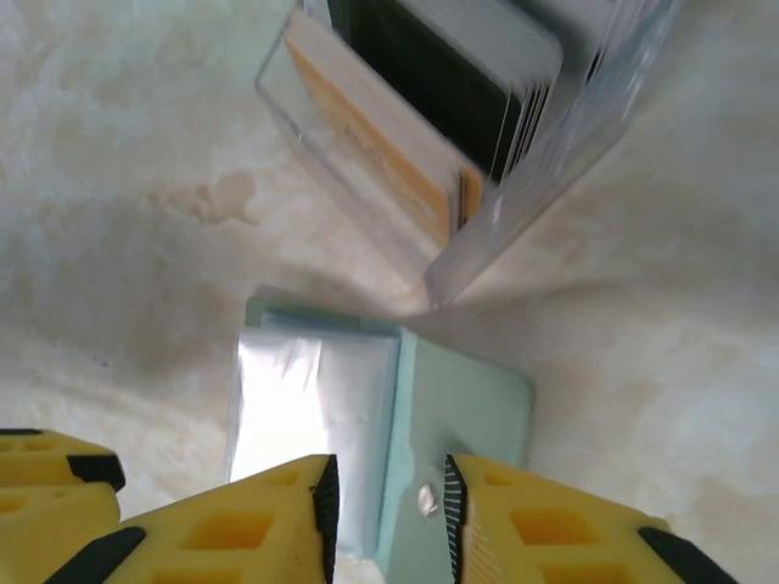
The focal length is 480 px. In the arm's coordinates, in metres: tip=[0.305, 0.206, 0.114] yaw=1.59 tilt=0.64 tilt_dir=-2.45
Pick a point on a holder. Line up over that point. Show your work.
Holder: at (468, 402)
Going straight down, the gripper lands at: (502, 395)
Offset right in the picture ~ -0.014 m
Offset up in the picture ~ -0.004 m
Picture right, in the arm's axes = (cos(yaw), sin(yaw)) = (cos(1.59), sin(1.59)) = (-0.019, 1.000)
Picture up, in the arm's axes = (-sin(yaw), cos(yaw)) = (-1.000, -0.019)
Move = offset right * picture right + offset up * picture up = -0.014 * (-0.019, 1.000) + (-0.004) * (-1.000, -0.019) = (0.004, -0.014) m
Goal = tip + move = (0.305, 0.206) + (0.004, -0.014) = (0.309, 0.192) m
Distance to move = sqrt(0.004**2 + (-0.014)**2) = 0.015 m
Lined up before the move (within 0.02 m)? 0.015 < 0.02, so yes
